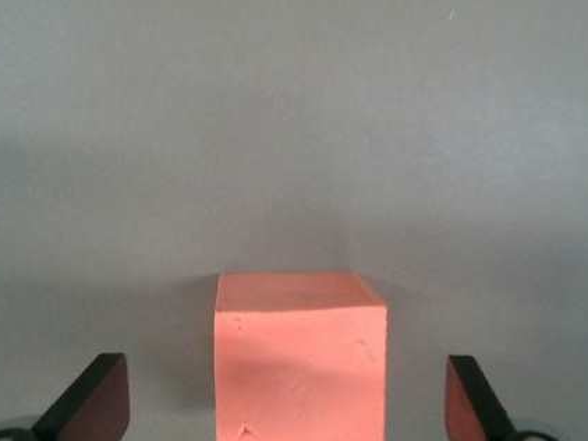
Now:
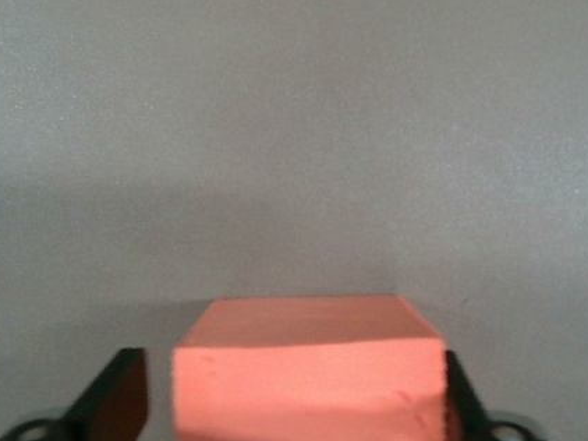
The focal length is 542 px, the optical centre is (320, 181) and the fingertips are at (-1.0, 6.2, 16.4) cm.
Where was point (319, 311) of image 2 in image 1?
[300, 285]
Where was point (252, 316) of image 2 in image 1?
[249, 288]
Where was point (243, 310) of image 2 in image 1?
[240, 283]
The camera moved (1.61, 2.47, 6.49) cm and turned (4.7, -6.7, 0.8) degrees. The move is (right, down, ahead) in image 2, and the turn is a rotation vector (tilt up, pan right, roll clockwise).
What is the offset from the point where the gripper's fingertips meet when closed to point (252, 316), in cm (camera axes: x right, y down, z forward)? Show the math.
Same point in image 1: (249, 288)
Lens distortion: small
With the camera's turn undone = (249, 288) rotated by (-4.7, 6.7, -0.8) degrees = (314, 335)
Parallax in x = 314 − 252 = 62 px
Pixels from centre = 314 − 320 = -6 px
Depth = (focal length × move right − pixels from centre × move ahead) ÷ parallax = (542 × 1.61 − (-6) × 6.49) ÷ 62 = (872.62 − (-38.94)) ÷ 62 = 911.56 ÷ 62 = 14.7 cm
Right of the camera = (x − centre x) × depth ÷ focal length = (252 − 320) × 14.7 ÷ 542 = -1.8 cm
Down from the camera = (y − centre y) × depth ÷ focal length = (316 − 181) × 14.7 ÷ 542 = 3.7 cm
Offset = (right, down, depth) − fingertips = (-1.8, 3.7, 14.7) − (-1.0, 6.2, 16.4) = (-0.8, -2.5, -1.7) cm
Would closing now pinch that exact spot? no
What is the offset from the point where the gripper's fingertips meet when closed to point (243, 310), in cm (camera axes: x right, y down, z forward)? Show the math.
Same point in image 1: (240, 283)
Lens distortion: small
With the camera's turn undone = (240, 283) rotated by (-4.7, 6.7, -0.8) degrees = (305, 329)
Parallax in x = 305 − 243 = 62 px
Pixels from centre = 305 − 320 = -15 px
Depth = (focal length × move right − pixels from centre × move ahead) ÷ parallax = (542 × 1.61 − (-15) × 6.49) ÷ 62 = (872.62 − (-97.35)) ÷ 62 = 969.97 ÷ 62 = 15.6 cm
Right of the camera = (x − centre x) × depth ÷ focal length = (243 − 320) × 15.6 ÷ 542 = -2.2 cm
Down from the camera = (y − centre y) × depth ÷ focal length = (310 − 181) × 15.6 ÷ 542 = 3.7 cm
Offset = (right, down, depth) − fingertips = (-2.2, 3.7, 15.6) − (-1.0, 6.2, 16.4) = (-1.2, -2.5, -0.8) cm
Would closing now pinch that exact spot? no
